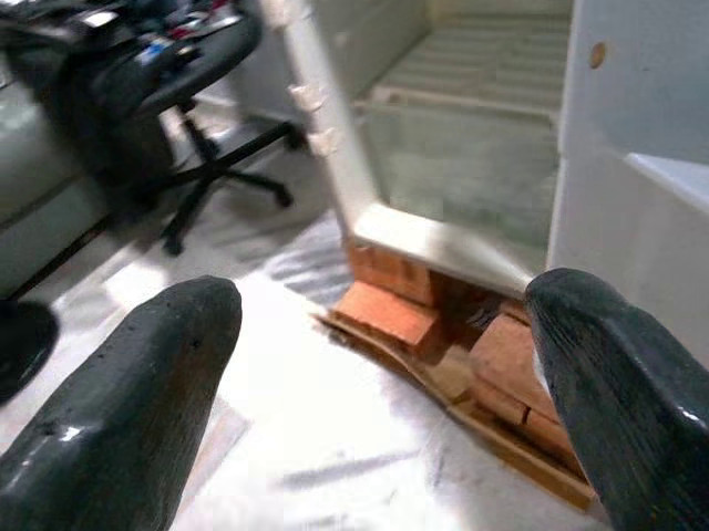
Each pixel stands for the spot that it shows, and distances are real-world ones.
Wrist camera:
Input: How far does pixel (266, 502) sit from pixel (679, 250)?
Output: It's about 29.9 inches.
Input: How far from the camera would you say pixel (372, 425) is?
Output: About 32.7 inches.
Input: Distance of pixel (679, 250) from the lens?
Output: I'd say 10.6 inches.
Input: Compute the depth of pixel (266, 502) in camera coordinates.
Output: I'd say 31.0 inches.
